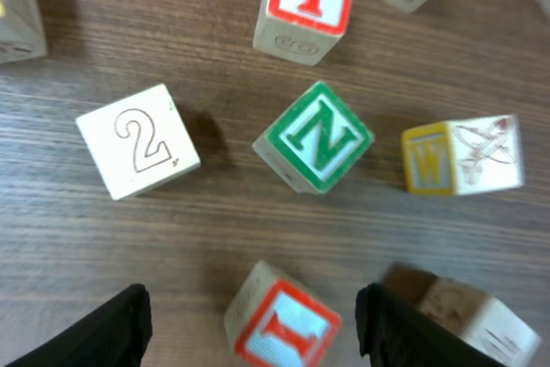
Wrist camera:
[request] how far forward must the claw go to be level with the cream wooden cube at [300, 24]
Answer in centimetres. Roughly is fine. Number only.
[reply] 6
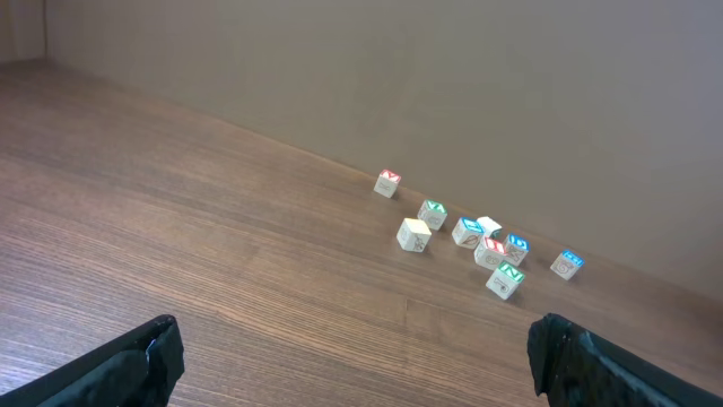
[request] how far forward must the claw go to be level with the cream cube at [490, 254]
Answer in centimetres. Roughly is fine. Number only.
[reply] 34
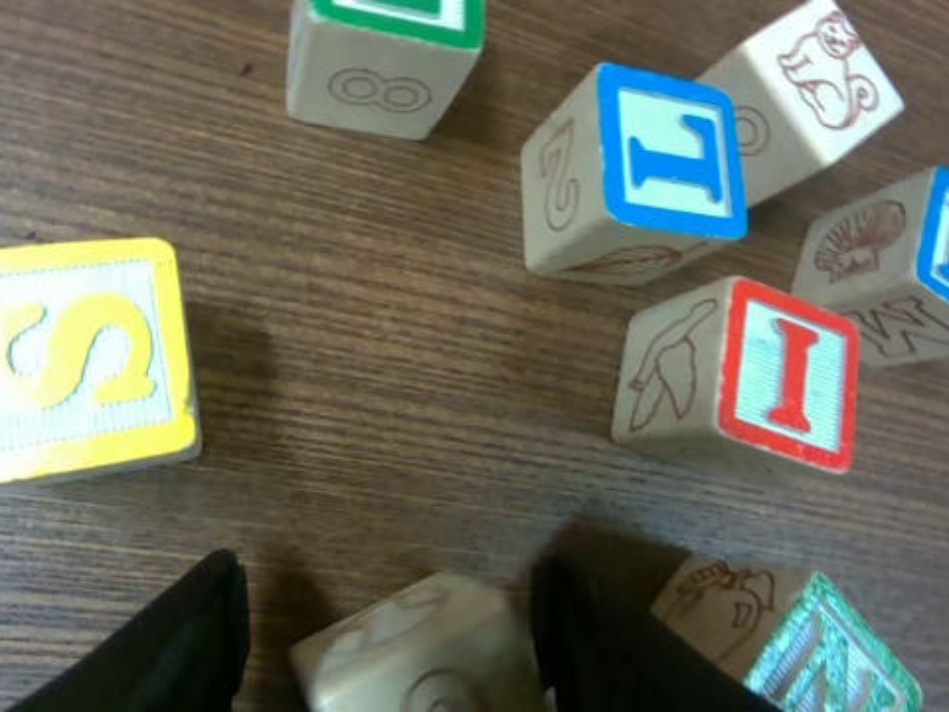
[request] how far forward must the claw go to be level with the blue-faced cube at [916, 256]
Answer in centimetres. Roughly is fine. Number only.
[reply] 5
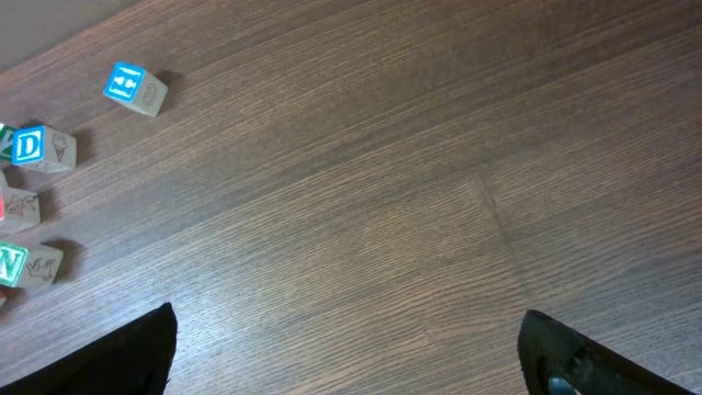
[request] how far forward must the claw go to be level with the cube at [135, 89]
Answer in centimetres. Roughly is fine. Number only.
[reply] 22
